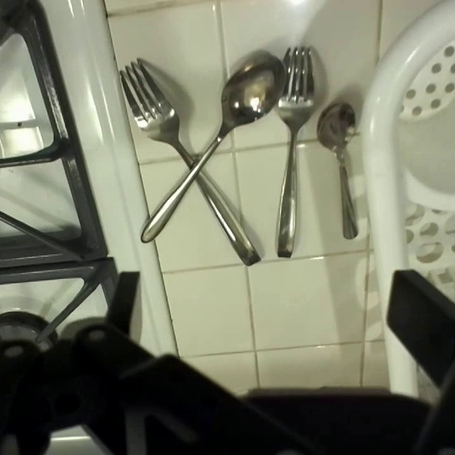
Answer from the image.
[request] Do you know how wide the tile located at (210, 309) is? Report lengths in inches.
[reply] about 3.2 in
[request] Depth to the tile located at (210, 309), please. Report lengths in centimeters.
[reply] about 47.1 cm
